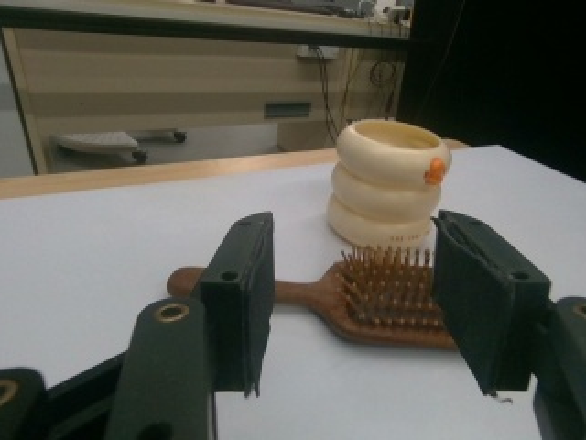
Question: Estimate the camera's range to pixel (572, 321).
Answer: 62 millimetres

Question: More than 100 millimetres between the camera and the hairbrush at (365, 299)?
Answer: yes

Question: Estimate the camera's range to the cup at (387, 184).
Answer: 326 millimetres

